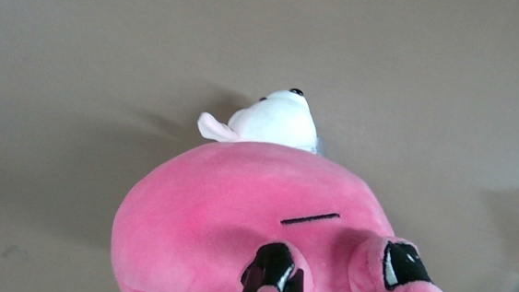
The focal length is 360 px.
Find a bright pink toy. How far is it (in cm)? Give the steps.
Position in the image: (194, 223)
Opposite edges: (114, 222), (418, 255)
Apparent span = √((418 − 114)² + (255 − 222)²) = 306 px
Actual span ≈ 16.2 cm
Distance from the camera = focal length × actual span ÷ apparent span = 360 × 16.2 ÷ 306 = 19.1 cm
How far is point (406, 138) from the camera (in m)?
0.60
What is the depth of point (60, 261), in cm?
45.7
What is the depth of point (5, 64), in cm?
40.6
